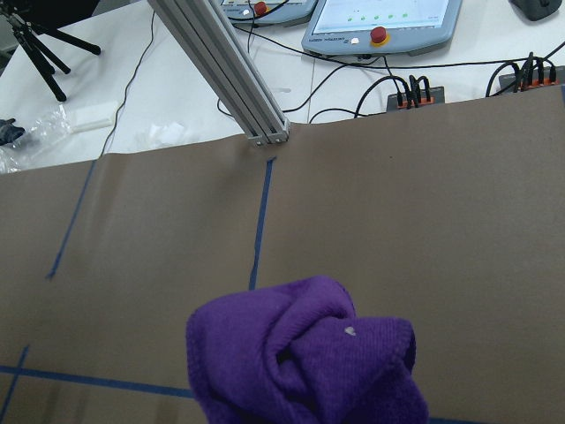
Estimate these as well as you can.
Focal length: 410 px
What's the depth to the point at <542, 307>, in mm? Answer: It's 414 mm away.
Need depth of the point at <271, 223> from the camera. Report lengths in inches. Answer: 23.2 in from the camera.
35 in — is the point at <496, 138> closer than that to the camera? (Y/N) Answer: Y
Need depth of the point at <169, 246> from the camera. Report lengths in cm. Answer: Depth: 64.4 cm.
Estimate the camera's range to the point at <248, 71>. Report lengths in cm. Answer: Approximately 52.4 cm.
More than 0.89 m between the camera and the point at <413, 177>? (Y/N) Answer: N
